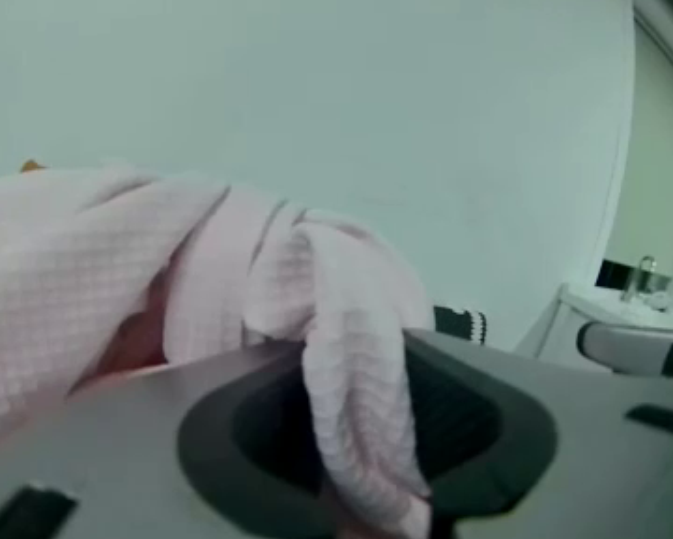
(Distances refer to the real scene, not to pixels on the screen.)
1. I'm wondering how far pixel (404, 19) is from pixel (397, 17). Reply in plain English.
Somewhere around 25 mm.
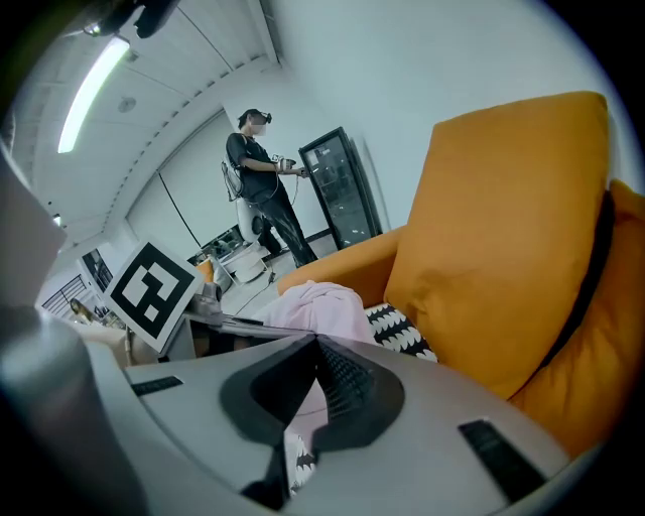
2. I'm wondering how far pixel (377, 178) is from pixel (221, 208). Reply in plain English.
Somewhere around 2422 mm.
